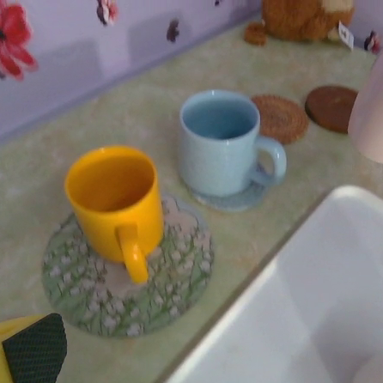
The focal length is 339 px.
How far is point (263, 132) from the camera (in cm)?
49.1
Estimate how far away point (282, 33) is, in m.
0.646
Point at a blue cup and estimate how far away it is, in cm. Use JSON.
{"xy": [220, 142], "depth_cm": 34.9}
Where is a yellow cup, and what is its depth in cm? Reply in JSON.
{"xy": [114, 200], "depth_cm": 37.4}
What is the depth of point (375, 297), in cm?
35.1
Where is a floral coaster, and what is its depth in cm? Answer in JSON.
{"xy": [166, 288], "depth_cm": 34.6}
